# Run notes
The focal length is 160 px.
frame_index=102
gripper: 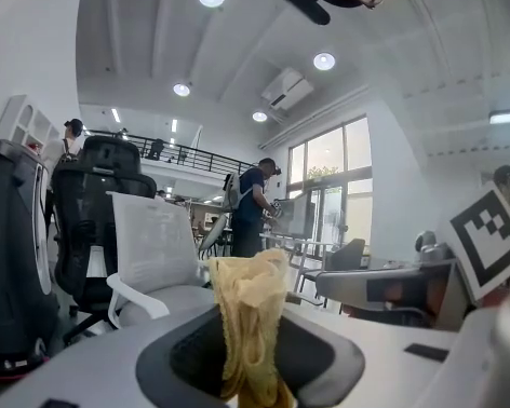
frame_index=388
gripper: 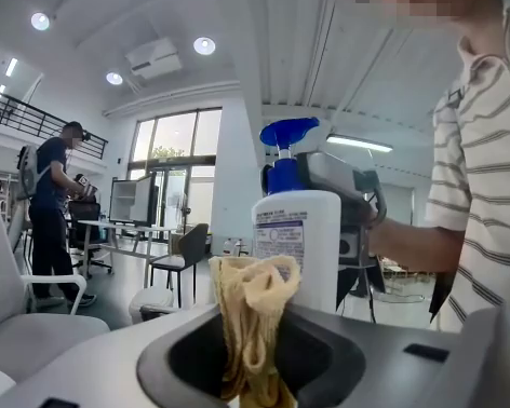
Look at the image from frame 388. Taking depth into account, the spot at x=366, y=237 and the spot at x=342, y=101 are 2.51 meters apart.
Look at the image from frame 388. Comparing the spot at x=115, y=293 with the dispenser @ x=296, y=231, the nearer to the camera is the dispenser @ x=296, y=231.
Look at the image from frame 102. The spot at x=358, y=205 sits 4.02 meters from the camera.
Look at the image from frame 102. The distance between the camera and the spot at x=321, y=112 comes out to 4.67 meters.
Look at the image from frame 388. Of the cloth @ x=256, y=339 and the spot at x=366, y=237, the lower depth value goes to the cloth @ x=256, y=339.
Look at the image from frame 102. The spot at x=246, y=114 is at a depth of 6.22 meters.
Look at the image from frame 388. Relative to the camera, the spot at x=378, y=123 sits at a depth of 2.26 meters.
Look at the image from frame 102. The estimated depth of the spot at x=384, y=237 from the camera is 3.11 meters.
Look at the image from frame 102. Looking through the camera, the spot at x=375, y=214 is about 3.39 meters away.
